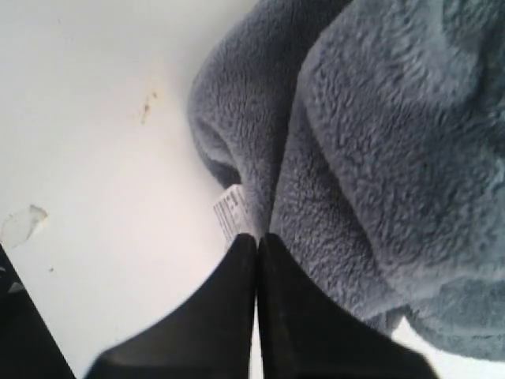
Horizontally, the towel near 379,142 is offset from the gripper to the right.
The gripper's vertical error to the towel near 379,142, expressed in its own frame, is 4.0 cm up.
